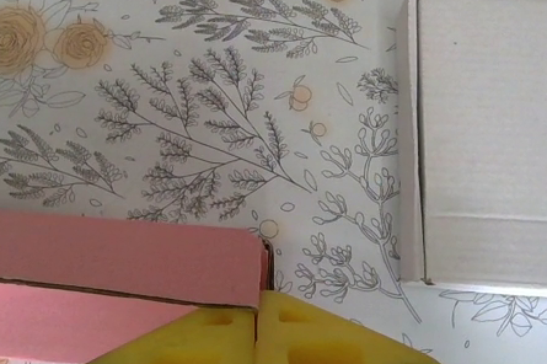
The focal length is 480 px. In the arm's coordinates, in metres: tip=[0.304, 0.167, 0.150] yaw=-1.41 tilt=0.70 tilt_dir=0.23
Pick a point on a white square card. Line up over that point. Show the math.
White square card: at (521, 150)
Going straight down, the gripper lands at: (268, 287)
Offset right in the image: about 0.110 m
Offset up in the image: about 0.054 m
Image right, in the arm's axes = (cos(yaw), sin(yaw)) = (cos(-1.41), sin(-1.41)) = (0.160, -0.987)
Image up, in the arm's axes = (-sin(yaw), cos(yaw)) = (0.987, 0.160)
Move = offset right * image right + offset up * image up = 0.110 * (0.160, -0.987) + 0.054 * (0.987, 0.160) = (0.071, -0.100) m
New position = tip + move = (0.304, 0.167) + (0.071, -0.100) = (0.375, 0.067) m
Distance to move = sqrt(0.071^2 + (-0.100)^2) = 0.123 m
Lined up before the move (within 0.02 m)? 0.123 >= 0.02, so no
